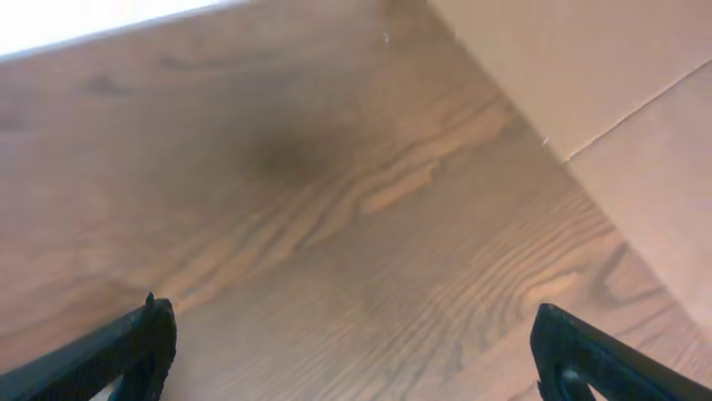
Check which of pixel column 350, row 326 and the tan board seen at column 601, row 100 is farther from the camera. tan board seen at column 601, row 100
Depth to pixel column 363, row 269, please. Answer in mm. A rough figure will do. 369
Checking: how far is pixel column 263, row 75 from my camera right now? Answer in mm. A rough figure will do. 442
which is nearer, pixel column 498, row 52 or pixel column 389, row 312 pixel column 389, row 312
